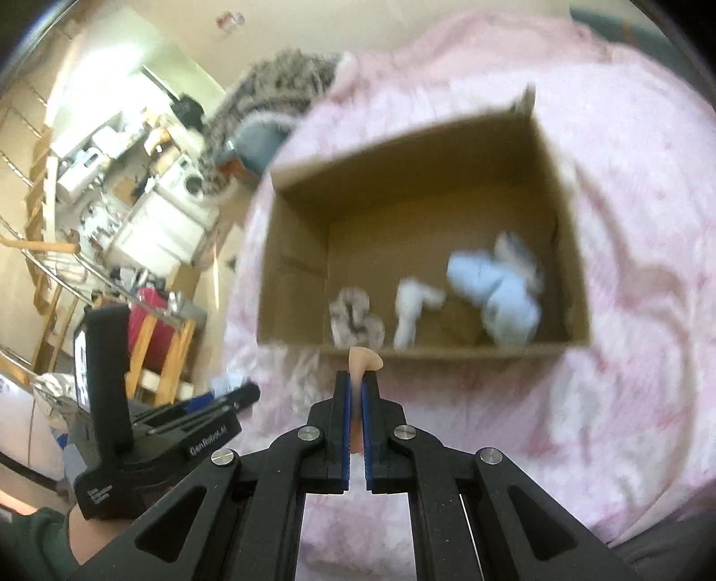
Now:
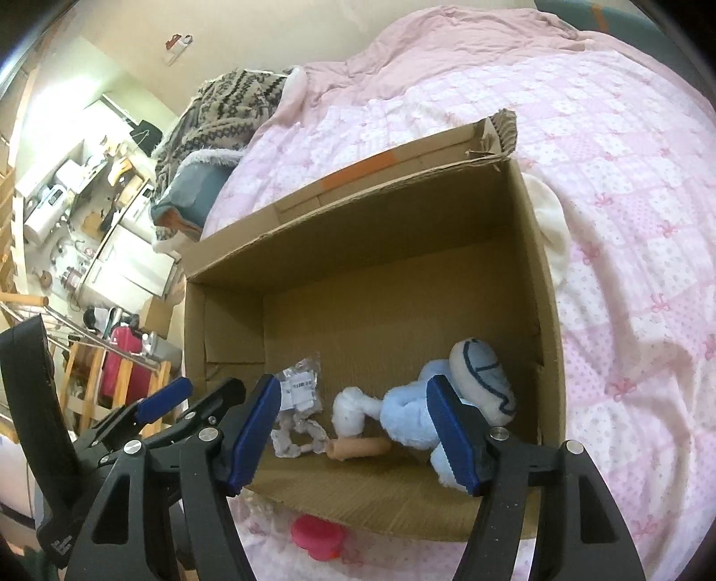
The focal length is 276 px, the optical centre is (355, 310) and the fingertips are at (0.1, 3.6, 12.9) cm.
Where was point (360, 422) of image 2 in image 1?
[420, 303]
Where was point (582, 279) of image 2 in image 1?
[591, 220]
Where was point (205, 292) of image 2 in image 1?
[289, 201]
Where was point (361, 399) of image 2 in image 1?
[420, 285]
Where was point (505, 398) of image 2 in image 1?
[538, 266]
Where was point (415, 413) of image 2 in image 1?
[476, 266]
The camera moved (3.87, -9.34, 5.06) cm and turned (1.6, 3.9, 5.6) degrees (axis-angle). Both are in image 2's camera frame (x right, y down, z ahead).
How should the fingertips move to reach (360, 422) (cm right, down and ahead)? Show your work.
In image 1: (420, 303)
Lens distortion: small
Corrected for the turn = (420, 303) rotated by (-1.6, -3.9, -5.6) degrees = (400, 305)
Shift in y = 305 − 422 = -117 px
Pixels from centre = 305 − 310 = -5 px
Depth = (focal length × move down − pixels from centre × move ahead) ÷ shift = (276 × (-9.34) − (-5) × 5.06) ÷ (-117) = (-2577.84 − (-25.3)) ÷ (-117) = -2552.54 ÷ (-117) = 21.8 cm
Right of the camera ≈ 0.4 cm
Down from the camera ≈ 9.4 cm
From the fingertips = (right, down, depth) − fingertips = (0.4, 9.4, 21.8) − (0.1, 3.6, 12.9) = (0.3, 5.8, 8.9) cm
Between the fingers? no
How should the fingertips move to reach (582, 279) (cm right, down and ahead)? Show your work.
In image 1: (591, 220)
Lens distortion: too large to triangulate
Estimated depth ≈ 18.5 cm
Right of the camera ≈ 20.5 cm
Down from the camera ≈ -2.8 cm
From the fingertips = (right, down, depth) − fingertips = (20.5, -2.8, 18.5) − (0.1, 3.6, 12.9) = (20.4, -6.4, 5.6) cm
Between the fingers? no
